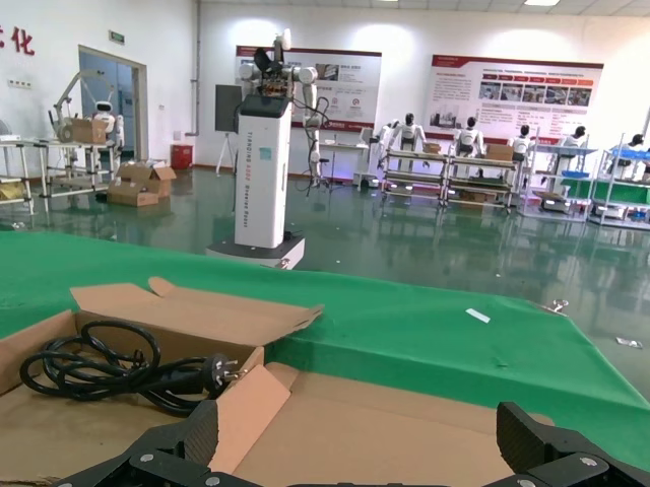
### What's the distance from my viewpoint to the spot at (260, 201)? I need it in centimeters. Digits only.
257.3

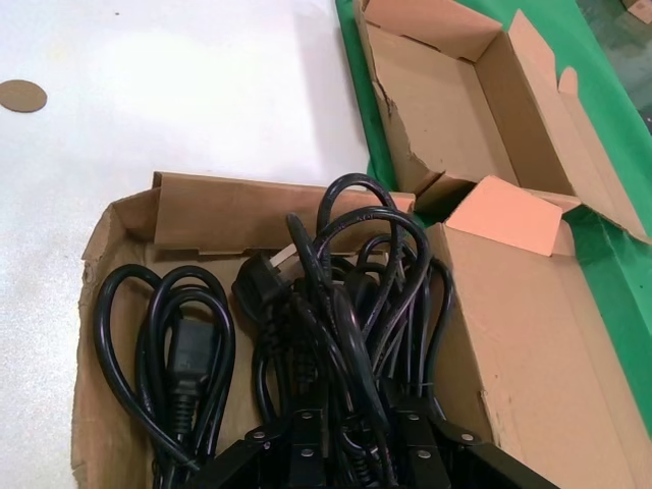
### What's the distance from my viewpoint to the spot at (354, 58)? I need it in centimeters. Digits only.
40.5

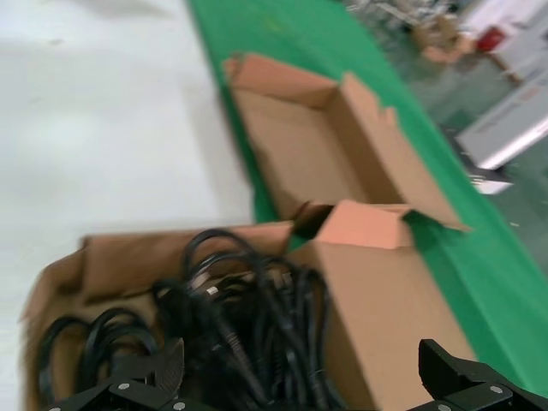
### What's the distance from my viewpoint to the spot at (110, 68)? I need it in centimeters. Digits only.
39.3

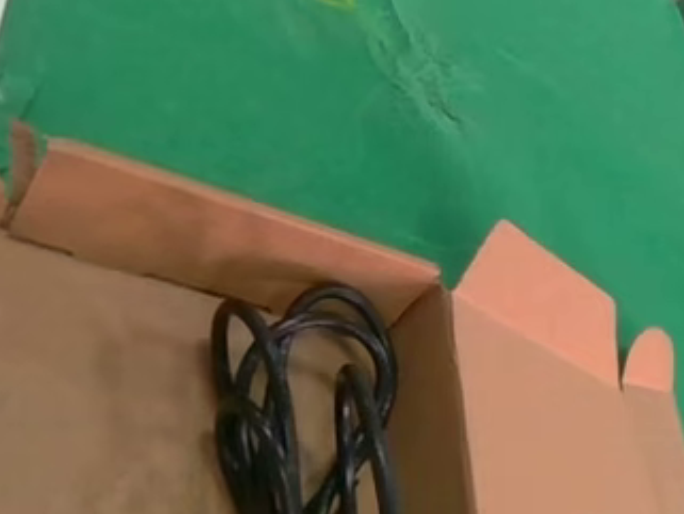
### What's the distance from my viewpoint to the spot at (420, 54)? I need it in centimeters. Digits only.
53.4

